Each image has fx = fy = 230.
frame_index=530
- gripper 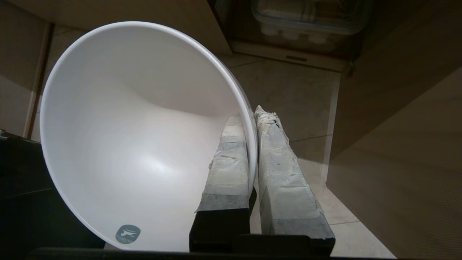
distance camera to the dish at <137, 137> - 16.3 cm.
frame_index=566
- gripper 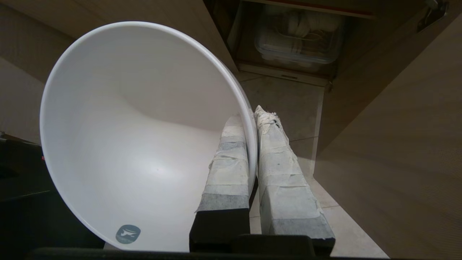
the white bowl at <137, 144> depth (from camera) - 16.8 cm.
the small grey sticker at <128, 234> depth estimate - 13.7 cm.
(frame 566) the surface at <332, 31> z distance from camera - 84.1 cm.
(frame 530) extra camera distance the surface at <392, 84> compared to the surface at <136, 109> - 29.2 cm.
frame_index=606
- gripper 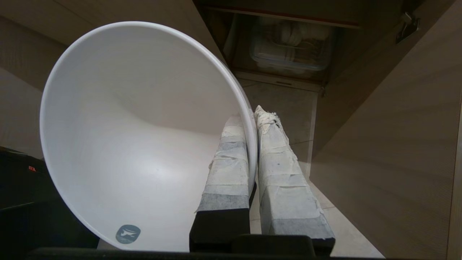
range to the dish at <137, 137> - 16.9 cm.
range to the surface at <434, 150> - 30.0 cm.
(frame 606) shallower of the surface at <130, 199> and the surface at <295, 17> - The surface at <130, 199>.
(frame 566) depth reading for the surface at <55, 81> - 11.9 cm.
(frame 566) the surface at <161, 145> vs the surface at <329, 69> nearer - The surface at <161, 145>.
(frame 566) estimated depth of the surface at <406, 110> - 38.7 cm.
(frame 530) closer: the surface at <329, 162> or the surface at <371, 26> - The surface at <371, 26>.
